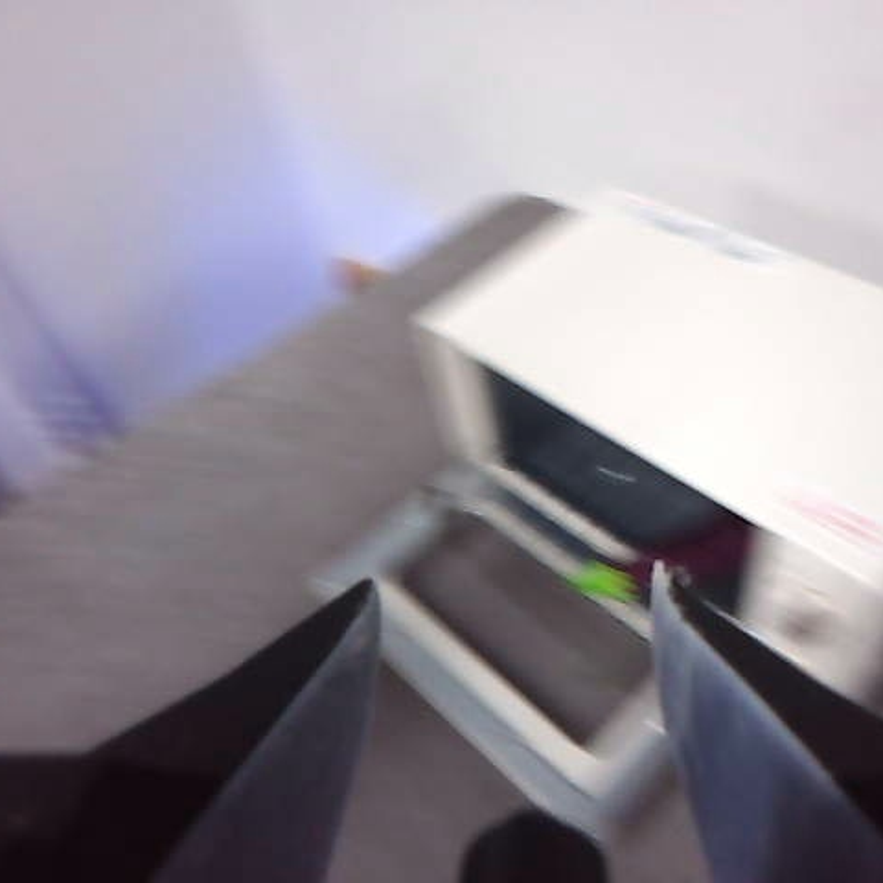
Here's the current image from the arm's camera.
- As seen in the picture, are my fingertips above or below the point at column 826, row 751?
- above
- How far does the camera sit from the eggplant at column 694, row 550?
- 53.1cm
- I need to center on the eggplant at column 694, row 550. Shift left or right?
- right
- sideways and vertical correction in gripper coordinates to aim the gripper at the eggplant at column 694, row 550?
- right 11.1cm, down 18.7cm
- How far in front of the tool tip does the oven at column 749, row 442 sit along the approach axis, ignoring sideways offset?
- 32.0cm
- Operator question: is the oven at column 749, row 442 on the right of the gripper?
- yes
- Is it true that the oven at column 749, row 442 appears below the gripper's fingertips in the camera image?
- no
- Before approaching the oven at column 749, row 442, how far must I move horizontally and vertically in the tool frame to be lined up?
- right 12.9cm, down 9.9cm
